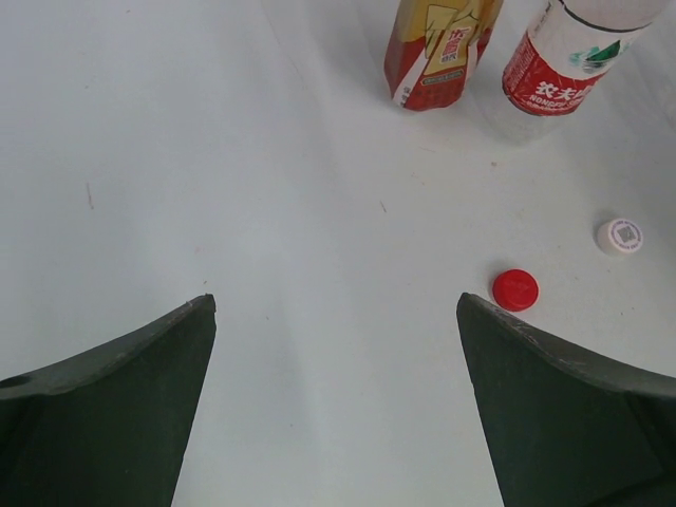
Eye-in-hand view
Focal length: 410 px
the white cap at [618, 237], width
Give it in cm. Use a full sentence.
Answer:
The real-world width of the white cap at [618, 237] is close to 3.3 centimetres.
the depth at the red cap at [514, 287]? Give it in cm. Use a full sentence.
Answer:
In this image, the depth of the red cap at [514, 287] is roughly 30.7 centimetres.
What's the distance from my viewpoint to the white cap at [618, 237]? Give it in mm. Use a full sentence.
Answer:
The range from the camera to the white cap at [618, 237] is 322 millimetres.
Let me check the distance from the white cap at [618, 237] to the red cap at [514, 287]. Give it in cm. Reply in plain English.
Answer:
Straight-line distance, the white cap at [618, 237] to the red cap at [514, 287]: 9.8 centimetres.
